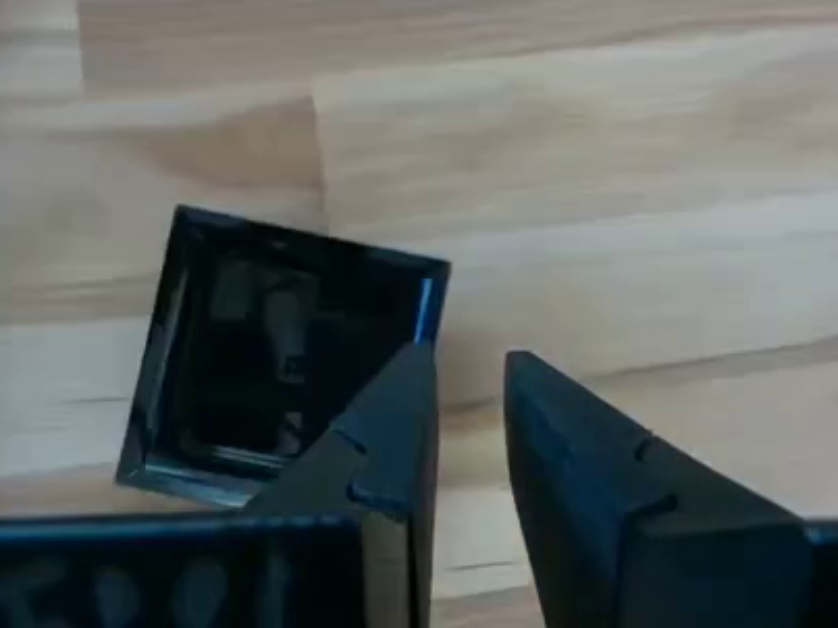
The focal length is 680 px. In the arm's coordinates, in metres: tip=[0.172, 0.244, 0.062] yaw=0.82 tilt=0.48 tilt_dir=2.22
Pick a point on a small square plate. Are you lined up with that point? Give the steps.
Small square plate: pixel (275, 358)
Where the gripper would land: (439, 367)
Offset right in the picture ≈ -0.040 m
Offset up in the picture ≈ 0.003 m
Picture right, in the arm's axes = (cos(yaw), sin(yaw)) = (cos(0.82), sin(0.82)) = (0.682, 0.731)
Picture up, in the arm's axes = (-sin(yaw), cos(yaw)) = (-0.731, 0.682)
Move = offset right × picture right + offset up × picture up = -0.040 × (0.682, 0.731) + 0.003 × (-0.731, 0.682) = (-0.029, -0.027) m
Goal = tip + move = (0.172, 0.244) + (-0.029, -0.027) = (0.143, 0.217) m
Length of the move = √((-0.029)² + (-0.027)²) = 0.040 m
Lined up (within 0.02 m)? 0.040 ≥ 0.02, so no
